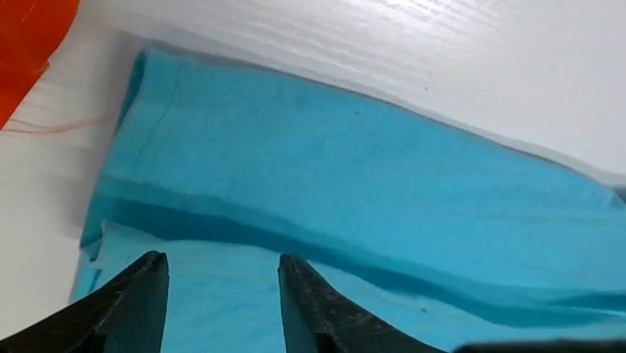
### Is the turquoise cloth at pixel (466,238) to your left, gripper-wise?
No.

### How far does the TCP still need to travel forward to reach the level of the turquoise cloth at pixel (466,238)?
7.8 centimeters.

